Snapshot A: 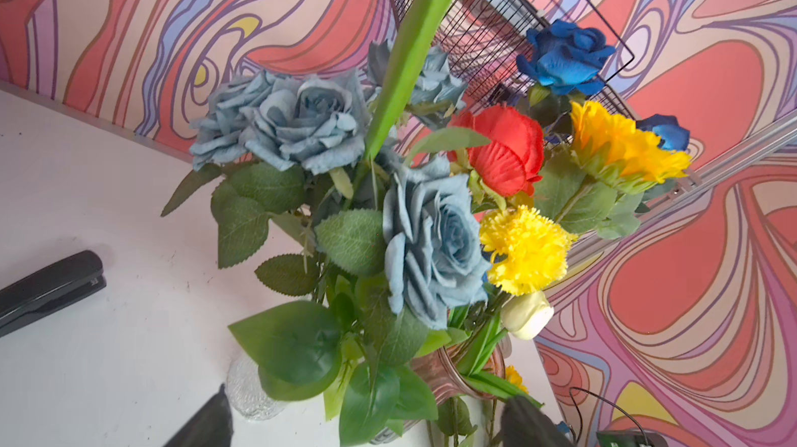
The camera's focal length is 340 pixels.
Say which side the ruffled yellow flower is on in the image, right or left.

right

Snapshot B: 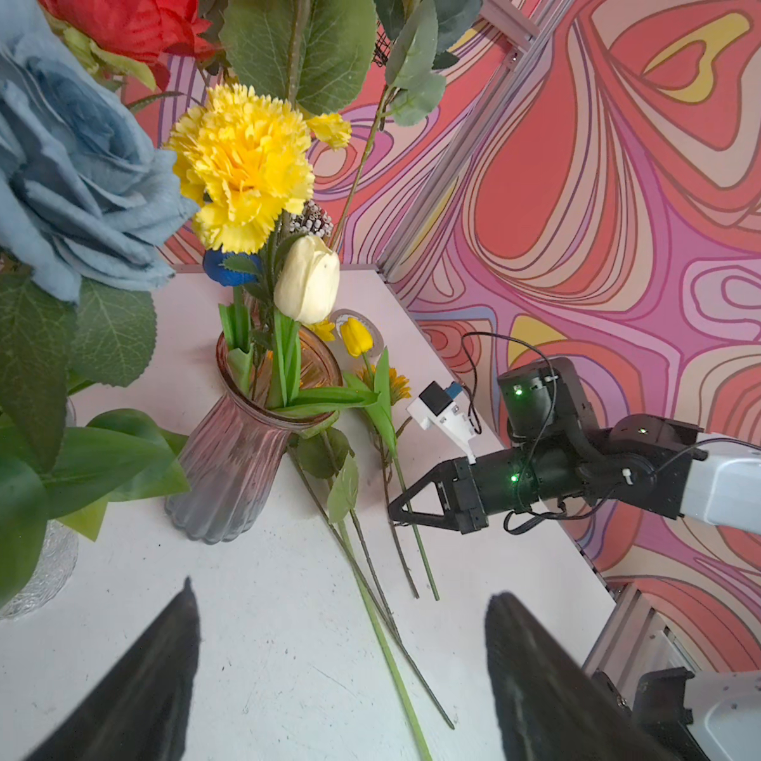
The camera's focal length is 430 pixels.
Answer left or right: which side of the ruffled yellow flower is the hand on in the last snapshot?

right

